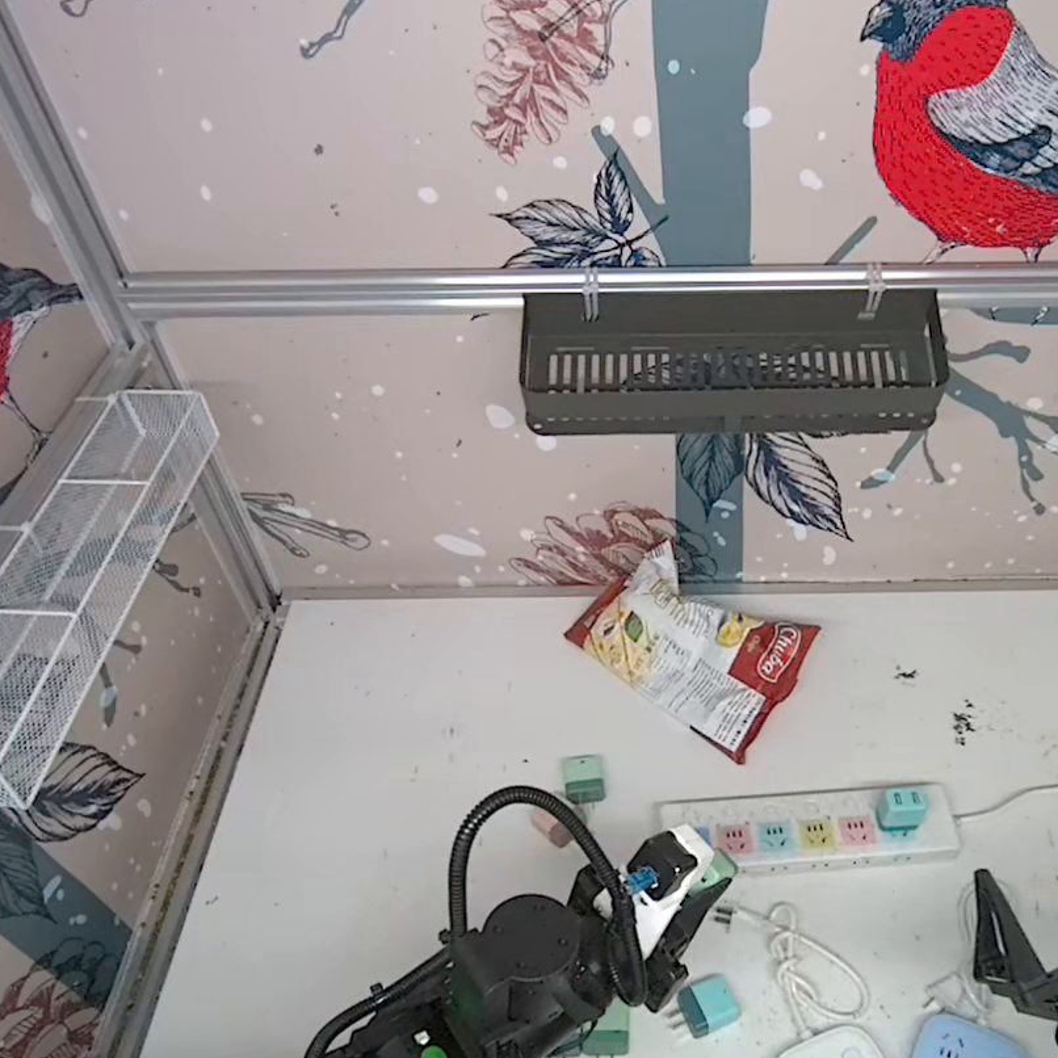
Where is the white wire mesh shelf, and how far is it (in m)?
(51, 579), 0.815 m
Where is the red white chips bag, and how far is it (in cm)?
(726, 679), 108.2 cm
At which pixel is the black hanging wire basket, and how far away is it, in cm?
(869, 361), 95.3 cm
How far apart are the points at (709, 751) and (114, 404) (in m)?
0.689
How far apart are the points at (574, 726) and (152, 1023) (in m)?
0.504
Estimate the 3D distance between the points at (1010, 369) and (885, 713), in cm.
40.3
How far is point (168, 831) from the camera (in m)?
1.073
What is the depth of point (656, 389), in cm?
107.3
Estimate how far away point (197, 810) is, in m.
1.085
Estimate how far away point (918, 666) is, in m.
1.151
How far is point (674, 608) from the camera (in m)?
1.098
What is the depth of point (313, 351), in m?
1.021
